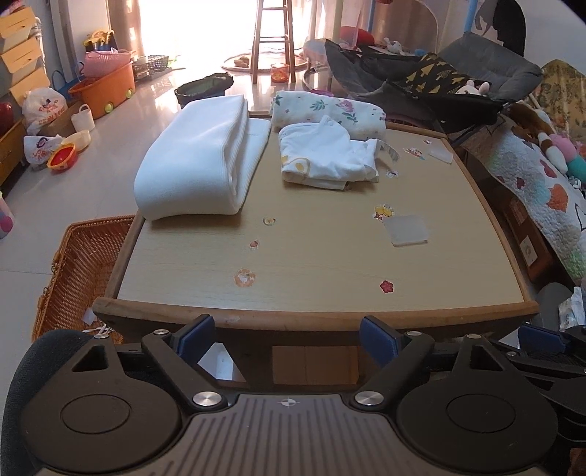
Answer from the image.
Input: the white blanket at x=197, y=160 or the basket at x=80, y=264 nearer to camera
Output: The closer one is the white blanket.
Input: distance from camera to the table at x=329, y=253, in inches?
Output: Estimated at 10.7 in.
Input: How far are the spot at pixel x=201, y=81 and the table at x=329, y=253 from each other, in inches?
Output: The distance is about 51.7 in.
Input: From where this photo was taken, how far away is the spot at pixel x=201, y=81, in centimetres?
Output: It's 113.4 cm away.
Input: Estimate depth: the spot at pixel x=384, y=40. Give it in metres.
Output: 1.814 m from the camera.
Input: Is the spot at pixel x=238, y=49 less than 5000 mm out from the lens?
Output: yep
